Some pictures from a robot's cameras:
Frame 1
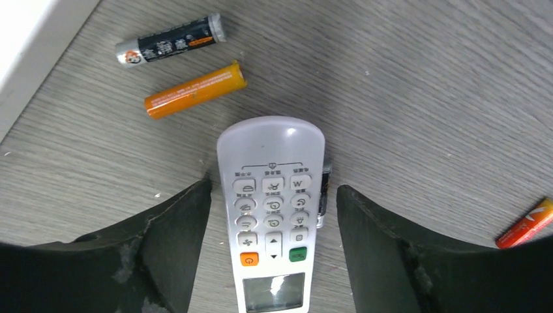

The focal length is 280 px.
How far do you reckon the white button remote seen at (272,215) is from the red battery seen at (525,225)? Around 16.9 cm
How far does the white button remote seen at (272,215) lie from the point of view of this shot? Around 13.6 cm
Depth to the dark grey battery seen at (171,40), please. Around 10.6 cm
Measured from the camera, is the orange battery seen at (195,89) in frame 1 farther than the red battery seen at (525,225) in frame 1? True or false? False
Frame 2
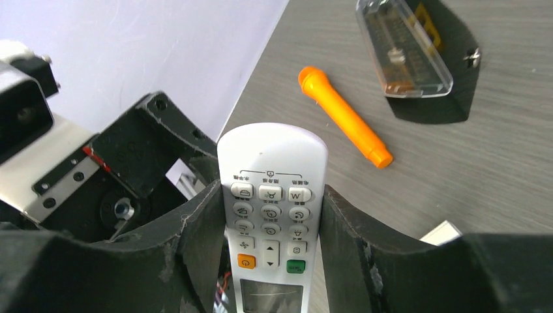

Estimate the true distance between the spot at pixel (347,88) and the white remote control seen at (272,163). Around 40.6 cm
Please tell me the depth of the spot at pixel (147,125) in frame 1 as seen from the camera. Around 13.1 cm
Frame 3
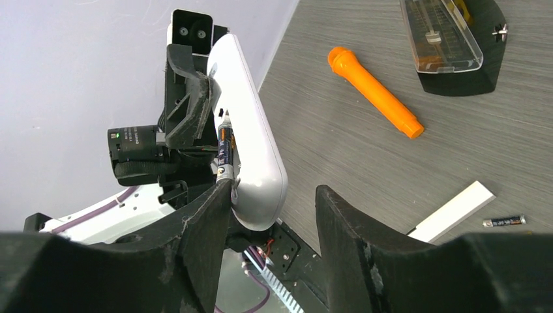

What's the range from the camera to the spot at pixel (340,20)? Around 59.4 cm
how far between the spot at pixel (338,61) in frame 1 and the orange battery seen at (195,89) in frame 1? Around 6.2 cm
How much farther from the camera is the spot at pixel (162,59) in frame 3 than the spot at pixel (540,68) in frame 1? 49.4 cm
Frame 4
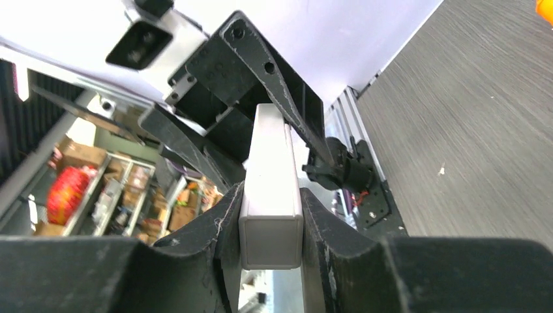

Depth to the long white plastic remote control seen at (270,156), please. Around 14.9 cm
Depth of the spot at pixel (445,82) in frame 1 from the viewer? Around 13.2 cm
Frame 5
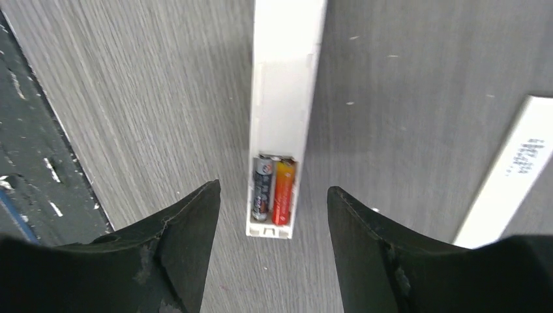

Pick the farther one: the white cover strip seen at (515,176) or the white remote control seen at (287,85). The white cover strip
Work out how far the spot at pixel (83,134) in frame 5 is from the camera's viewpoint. Around 17.1 cm
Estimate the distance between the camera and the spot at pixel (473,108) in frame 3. Around 39.6 cm
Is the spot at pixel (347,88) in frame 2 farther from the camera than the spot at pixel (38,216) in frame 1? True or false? True
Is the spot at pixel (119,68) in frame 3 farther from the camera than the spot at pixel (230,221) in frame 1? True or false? True
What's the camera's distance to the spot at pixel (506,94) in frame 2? Around 32.7 cm
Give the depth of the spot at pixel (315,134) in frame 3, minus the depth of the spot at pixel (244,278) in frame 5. 35.3 cm
